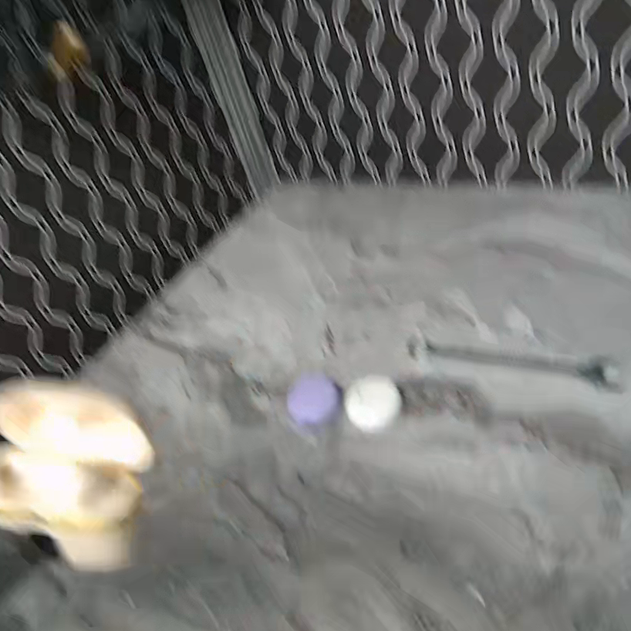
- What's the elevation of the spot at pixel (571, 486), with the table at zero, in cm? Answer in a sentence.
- It's 0.0 centimetres up.
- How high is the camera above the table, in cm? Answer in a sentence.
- It's 34.5 centimetres up.
